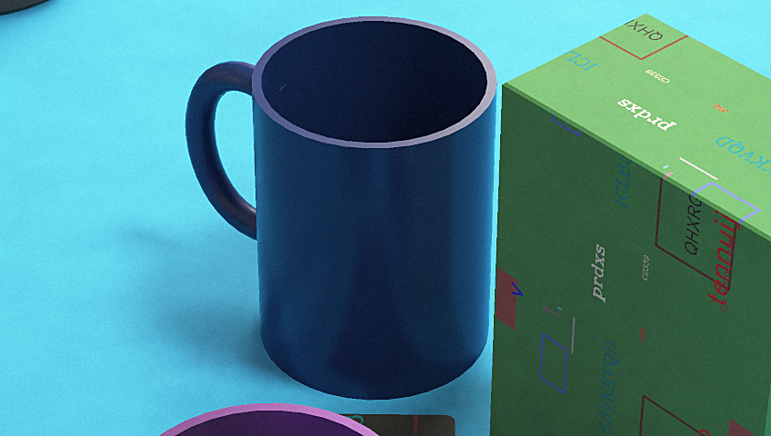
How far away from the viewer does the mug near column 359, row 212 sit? Approximately 74.5 cm
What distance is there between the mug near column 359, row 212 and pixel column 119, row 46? Approximately 24.8 cm
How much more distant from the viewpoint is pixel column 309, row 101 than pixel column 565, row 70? Approximately 12.4 cm
